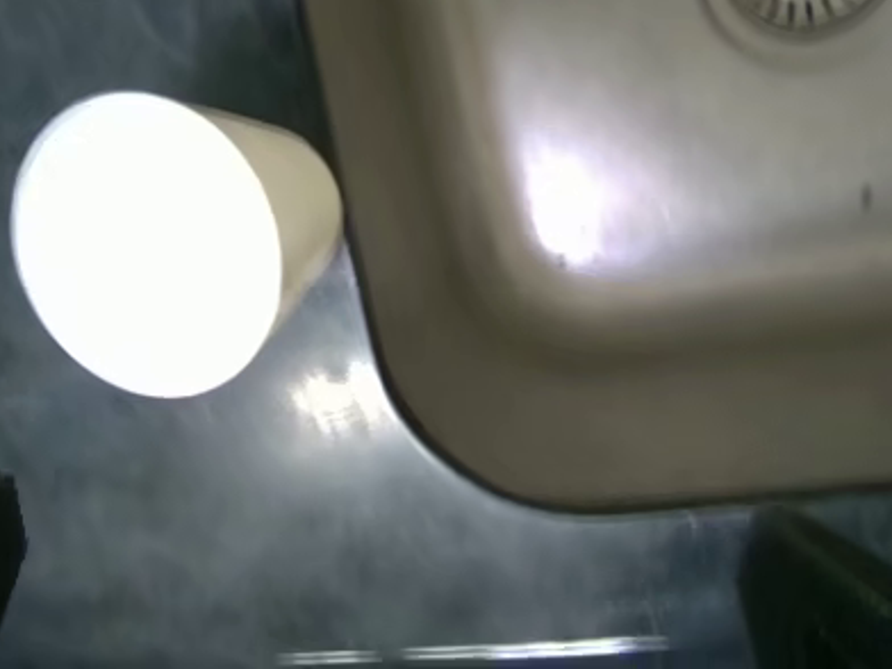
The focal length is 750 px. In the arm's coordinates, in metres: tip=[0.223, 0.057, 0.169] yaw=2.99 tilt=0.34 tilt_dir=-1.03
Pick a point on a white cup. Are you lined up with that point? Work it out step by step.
White cup: at (158, 242)
Where the gripper would land: (520, 189)
Offset right in the image ≈ -0.076 m
Offset up in the image ≈ 0.014 m, after correcting for the viewing angle (in raw pixels, the point is below the landing spot)
Image right, in the arm's axes = (cos(yaw), sin(yaw)) = (cos(2.99), sin(2.99)) = (-0.989, 0.151)
Image up, in the arm's axes = (-sin(yaw), cos(yaw)) = (-0.151, -0.989)
Move = offset right · image right + offset up · image up = -0.076 · (-0.989, 0.151) + 0.014 · (-0.151, -0.989) = (0.073, -0.025) m
Goal = tip + move = (0.223, 0.057) + (0.073, -0.025) = (0.296, 0.032) m
Distance to move = √(0.073² + (-0.025)²) = 0.077 m
Lined up (within 0.02 m)? 0.077 ≥ 0.02, so no
